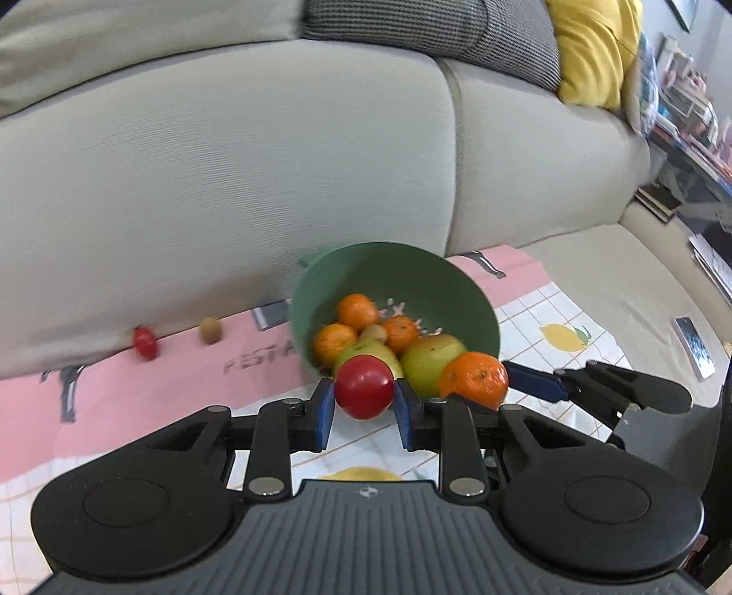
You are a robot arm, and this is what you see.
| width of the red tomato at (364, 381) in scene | 25 mm |
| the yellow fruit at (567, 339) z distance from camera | 372 mm |
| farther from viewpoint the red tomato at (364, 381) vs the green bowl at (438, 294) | the green bowl |
